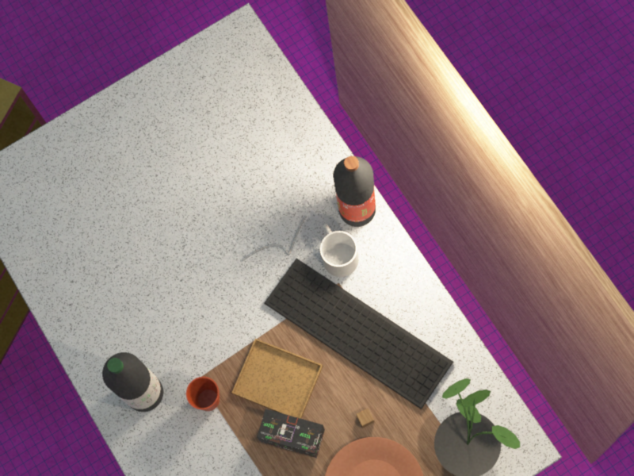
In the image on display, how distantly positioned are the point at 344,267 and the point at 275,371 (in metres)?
0.28

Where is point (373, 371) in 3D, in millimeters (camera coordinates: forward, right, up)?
(2932, 127, -300)

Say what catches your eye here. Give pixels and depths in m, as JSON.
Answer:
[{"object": "keyboard", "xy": [359, 333], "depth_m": 2.958}, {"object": "bottle", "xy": [355, 190], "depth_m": 2.824}]

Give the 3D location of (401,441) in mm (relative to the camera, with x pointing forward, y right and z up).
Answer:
(2895, 187, -451)

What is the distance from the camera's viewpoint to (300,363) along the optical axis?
9.714 ft

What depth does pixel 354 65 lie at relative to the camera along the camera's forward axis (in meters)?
3.63

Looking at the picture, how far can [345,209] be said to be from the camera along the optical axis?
2948 millimetres

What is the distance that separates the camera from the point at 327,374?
2952 mm

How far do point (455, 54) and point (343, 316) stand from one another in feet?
4.86

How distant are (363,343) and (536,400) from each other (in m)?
1.06

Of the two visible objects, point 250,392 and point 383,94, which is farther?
point 383,94

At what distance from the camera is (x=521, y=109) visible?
410.9 cm

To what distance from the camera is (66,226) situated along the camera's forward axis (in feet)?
10.19

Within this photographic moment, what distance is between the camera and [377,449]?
2.88m

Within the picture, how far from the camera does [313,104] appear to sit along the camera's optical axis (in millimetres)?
3153

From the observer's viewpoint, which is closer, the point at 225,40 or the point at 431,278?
the point at 431,278

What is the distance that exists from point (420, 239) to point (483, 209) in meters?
0.80
